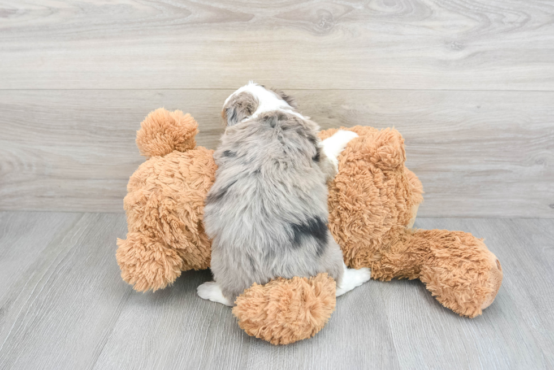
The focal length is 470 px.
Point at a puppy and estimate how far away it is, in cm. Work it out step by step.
Pixel: (272, 197)
Edges: (270, 90), (272, 278)
Size in pixels = √((272 − 270)² + (278 − 90)²) = 188 px
Actual size ≈ 23.1 cm
Depth = focal length × actual size ÷ size in pixels = 470 × 23.1 ÷ 188 = 57.8 cm
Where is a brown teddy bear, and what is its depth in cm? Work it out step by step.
Pixel: (353, 224)
Edges: (124, 204), (497, 261)
Size in pixels = √((497 − 124)² + (261 − 204)²) = 377 px
Actual size ≈ 49.8 cm
Depth = focal length × actual size ÷ size in pixels = 470 × 49.8 ÷ 377 = 62.1 cm
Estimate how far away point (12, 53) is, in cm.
73.2
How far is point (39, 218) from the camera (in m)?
0.839
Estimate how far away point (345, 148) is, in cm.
64.7
